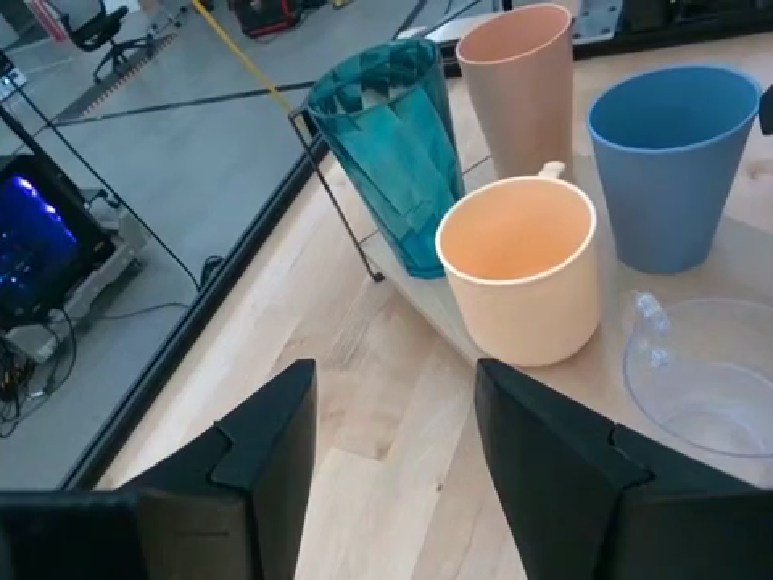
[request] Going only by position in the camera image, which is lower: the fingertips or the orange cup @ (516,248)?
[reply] the fingertips
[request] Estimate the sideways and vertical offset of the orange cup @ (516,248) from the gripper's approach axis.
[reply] right 9.4 cm, down 3.0 cm
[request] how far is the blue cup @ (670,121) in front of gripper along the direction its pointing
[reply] approximately 23.1 cm
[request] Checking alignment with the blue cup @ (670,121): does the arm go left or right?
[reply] right
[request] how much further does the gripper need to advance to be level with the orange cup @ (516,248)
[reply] approximately 22.4 cm
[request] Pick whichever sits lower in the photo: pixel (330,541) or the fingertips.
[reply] pixel (330,541)
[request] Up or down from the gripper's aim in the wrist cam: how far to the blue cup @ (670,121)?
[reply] up 4.7 cm
